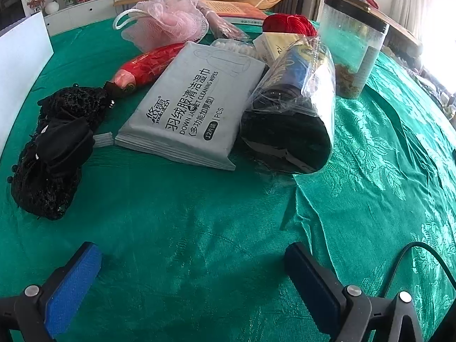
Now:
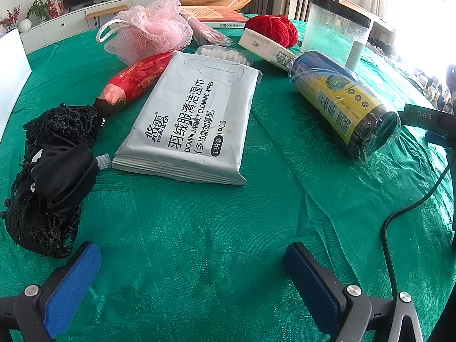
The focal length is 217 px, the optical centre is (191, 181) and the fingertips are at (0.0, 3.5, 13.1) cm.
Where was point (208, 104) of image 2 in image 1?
[209, 91]
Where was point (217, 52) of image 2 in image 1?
[230, 45]
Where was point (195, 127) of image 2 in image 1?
[193, 112]
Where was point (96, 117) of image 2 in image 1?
[105, 98]
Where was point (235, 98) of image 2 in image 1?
[236, 88]
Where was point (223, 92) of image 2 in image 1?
[226, 82]
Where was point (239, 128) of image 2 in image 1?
[235, 115]
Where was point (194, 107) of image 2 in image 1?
[195, 93]
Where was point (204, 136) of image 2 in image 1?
[199, 120]
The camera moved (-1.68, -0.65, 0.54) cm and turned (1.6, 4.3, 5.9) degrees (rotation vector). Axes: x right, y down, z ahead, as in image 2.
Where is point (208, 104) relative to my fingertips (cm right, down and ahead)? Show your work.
Match in image 1: (209, 91)
Lens distortion: small
With the camera's turn undone = (209, 91) rotated by (-1.6, -4.3, -5.9) degrees = (184, 98)
Parallax in x = 184 − 208 = -24 px
Pixels from centre = 184 − 191 = -7 px
Depth = (focal length × move right − pixels from centre × move ahead) / parallax = (217 × (-1.68) − (-7) × 0.54) / (-24) = (-364.56 − (-3.78)) / (-24) = -360.78 / (-24) = 15.0 cm
Right of the camera ≈ 1.2 cm
Down from the camera ≈ -5.6 cm
Offset = (right, down, depth) − fingertips = (1.2, -5.6, 15.0) − (0.0, 3.5, 13.1) = (1.2, -9.1, 1.9) cm
Between the fingers? no
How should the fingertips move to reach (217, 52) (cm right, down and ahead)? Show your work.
Match in image 1: (230, 45)
Lens distortion: significant, but it mostly cancels in the depth
With the camera's turn undone = (230, 45) rotated by (-1.6, -4.3, -5.9) degrees = (199, 52)
Parallax in x = 199 − 217 = -18 px
Pixels from centre = 199 − 191 = 8 px
Depth = (focal length × move right − pixels from centre × move ahead) / parallax = (217 × (-1.68) − 8 × 0.54) / (-18) = (-364.56 − 4.32) / (-18) = -368.88 / (-18) = 20.5 cm
Right of the camera ≈ 2.8 cm
Down from the camera ≈ -14.1 cm
Offset = (right, down, depth) − fingertips = (2.8, -14.1, 20.5) − (0.0, 3.5, 13.1) = (2.8, -17.6, 7.4) cm
Between the fingers? no
